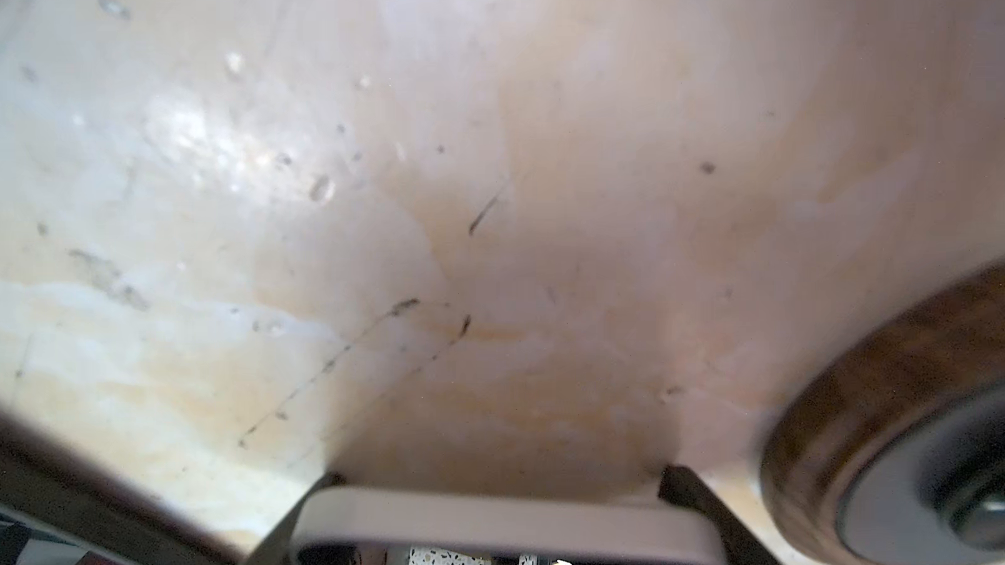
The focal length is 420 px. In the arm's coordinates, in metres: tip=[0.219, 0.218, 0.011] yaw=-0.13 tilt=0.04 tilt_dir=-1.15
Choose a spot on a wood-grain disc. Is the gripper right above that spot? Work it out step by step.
Wood-grain disc: at (909, 414)
Going straight down, the gripper lands at: (499, 505)
Error right in the picture ~ 0.072 m
Error up in the picture ~ 0.033 m
Picture right, in the arm's axes = (cos(yaw), sin(yaw)) = (cos(-0.13), sin(-0.13)) = (0.992, -0.130)
Picture up, in the arm's axes = (-sin(yaw), cos(yaw)) = (0.130, 0.992)
Move = error right * picture right + error up * picture up = 0.072 * (0.992, -0.130) + 0.033 * (0.130, 0.992) = (0.076, 0.023) m
New position = tip + move = (0.219, 0.218) + (0.076, 0.023) = (0.295, 0.241) m
Distance to move = sqrt(0.076**2 + 0.023**2) = 0.079 m
Lined up (within 0.02 m)? 0.079 >= 0.02, so no
